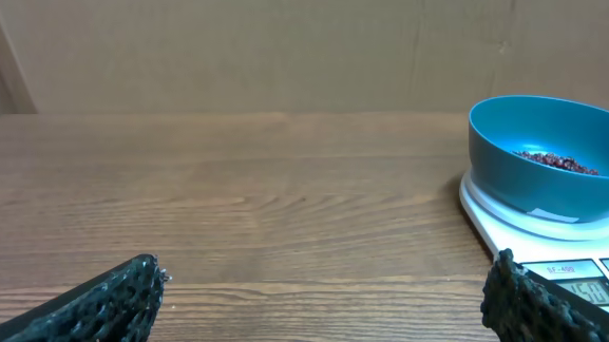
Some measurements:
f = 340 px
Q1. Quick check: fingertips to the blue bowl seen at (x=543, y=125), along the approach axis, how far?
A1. Approximately 303 mm

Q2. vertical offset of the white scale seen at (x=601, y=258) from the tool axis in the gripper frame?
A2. Down 139 mm

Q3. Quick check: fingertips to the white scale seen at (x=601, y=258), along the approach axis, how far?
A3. Approximately 154 mm

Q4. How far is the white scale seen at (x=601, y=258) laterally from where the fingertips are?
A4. Right 235 mm

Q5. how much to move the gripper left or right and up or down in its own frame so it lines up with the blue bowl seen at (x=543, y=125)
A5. Right 250 mm, down 74 mm

